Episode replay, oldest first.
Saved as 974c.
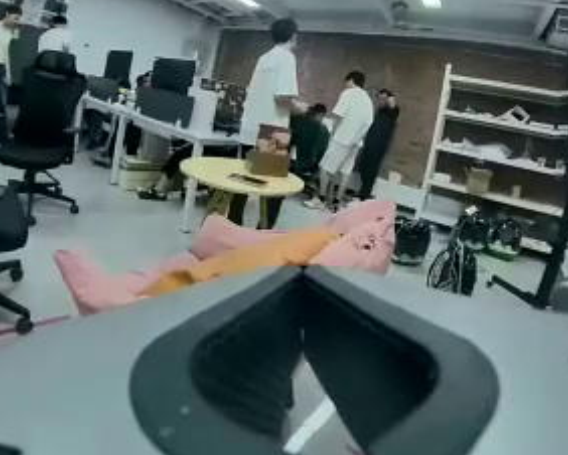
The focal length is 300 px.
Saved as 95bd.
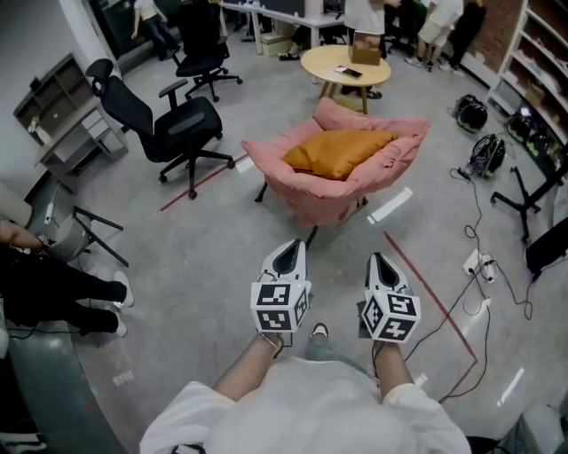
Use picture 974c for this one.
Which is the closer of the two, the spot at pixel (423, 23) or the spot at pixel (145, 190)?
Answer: the spot at pixel (145, 190)
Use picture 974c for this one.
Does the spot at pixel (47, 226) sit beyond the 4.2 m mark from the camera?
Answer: no
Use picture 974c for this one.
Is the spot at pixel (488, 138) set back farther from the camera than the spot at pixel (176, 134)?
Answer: yes
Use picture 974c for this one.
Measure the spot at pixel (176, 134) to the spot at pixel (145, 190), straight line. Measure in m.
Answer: approximately 0.90 m
